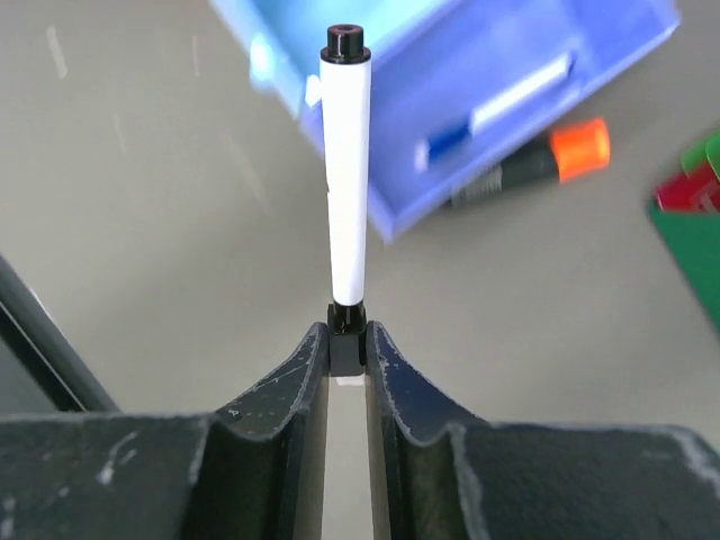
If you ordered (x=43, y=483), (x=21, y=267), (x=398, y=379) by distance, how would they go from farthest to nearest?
(x=21, y=267) → (x=398, y=379) → (x=43, y=483)

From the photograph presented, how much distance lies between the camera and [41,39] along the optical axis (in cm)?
28.3

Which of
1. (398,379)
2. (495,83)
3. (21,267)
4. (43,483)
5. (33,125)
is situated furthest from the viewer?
(21,267)

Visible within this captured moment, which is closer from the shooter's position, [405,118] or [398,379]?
[398,379]

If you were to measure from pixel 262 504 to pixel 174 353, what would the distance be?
301 millimetres

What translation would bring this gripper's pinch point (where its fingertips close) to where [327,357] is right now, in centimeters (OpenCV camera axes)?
(-0.5, 0.3, -2.5)

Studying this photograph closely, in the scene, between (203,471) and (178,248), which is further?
(178,248)

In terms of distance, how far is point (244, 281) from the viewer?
0.310 meters

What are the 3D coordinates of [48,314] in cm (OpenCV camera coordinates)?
(-22.9, 3.0, 32.1)

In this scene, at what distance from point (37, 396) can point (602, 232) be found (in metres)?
0.426

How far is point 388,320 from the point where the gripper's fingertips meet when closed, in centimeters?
16.4

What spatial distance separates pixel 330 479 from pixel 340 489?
0.012 m

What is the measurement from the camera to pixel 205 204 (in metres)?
0.300

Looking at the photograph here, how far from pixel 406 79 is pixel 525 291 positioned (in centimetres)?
16.1

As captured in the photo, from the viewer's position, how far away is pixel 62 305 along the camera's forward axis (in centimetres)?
31.9

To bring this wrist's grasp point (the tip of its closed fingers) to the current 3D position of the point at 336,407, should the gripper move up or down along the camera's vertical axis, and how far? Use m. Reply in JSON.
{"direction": "down", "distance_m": 0.079}

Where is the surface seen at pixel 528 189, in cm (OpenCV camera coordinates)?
(11.0, -5.5, 28.8)

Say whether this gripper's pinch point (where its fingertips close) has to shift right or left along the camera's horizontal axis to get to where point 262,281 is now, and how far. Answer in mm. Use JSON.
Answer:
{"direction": "left", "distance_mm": 64}

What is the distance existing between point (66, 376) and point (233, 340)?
5.33 inches

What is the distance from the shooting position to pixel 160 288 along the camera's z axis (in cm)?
31.3

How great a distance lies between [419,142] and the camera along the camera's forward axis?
28.1cm

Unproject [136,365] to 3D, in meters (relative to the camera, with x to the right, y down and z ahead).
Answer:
(-0.166, 0.068, 0.326)

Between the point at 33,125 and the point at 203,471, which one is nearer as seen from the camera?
the point at 203,471

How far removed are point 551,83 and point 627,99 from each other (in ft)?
0.169

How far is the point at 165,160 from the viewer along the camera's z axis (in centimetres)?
29.5

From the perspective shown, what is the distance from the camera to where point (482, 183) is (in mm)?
279

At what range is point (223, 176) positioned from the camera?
0.296m
